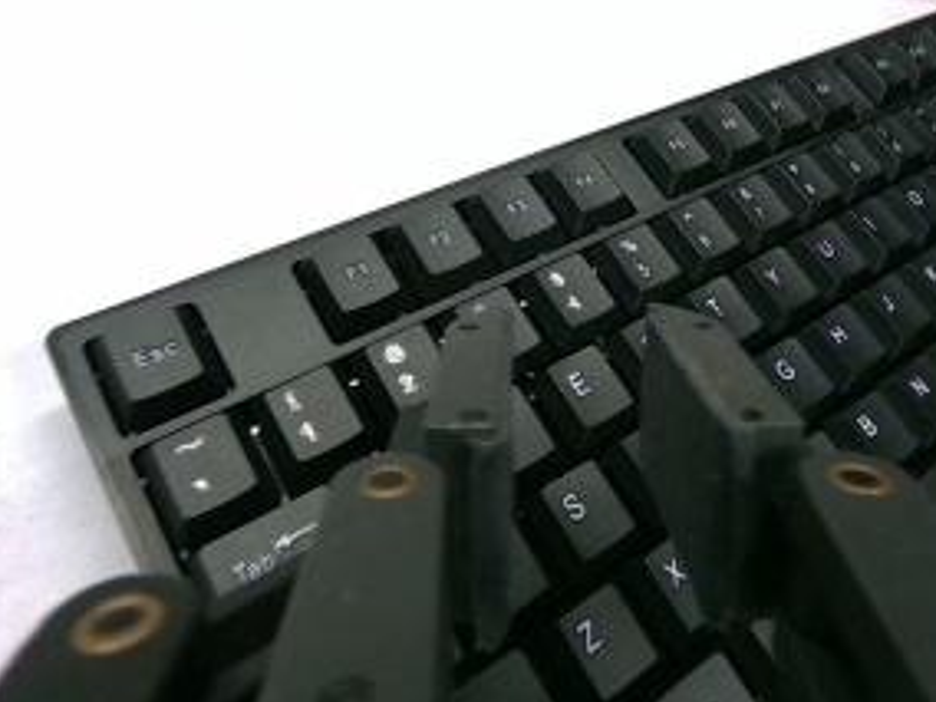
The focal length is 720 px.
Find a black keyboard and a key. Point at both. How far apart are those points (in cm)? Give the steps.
Black keyboard: at (868, 205), depth: about 18.1 cm
Key: at (354, 288), depth: about 13.6 cm
Offset across the image: about 12.2 cm
Depth offset = 18.1 - 13.6 = 4.5 cm
Distance = sqrt(offset across the image^2 + depth offset^2) = sqrt(12.2^2 + 4.5^2) = 13.0 cm
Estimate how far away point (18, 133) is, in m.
0.161
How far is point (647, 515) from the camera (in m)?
0.131
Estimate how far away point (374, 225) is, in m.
0.146
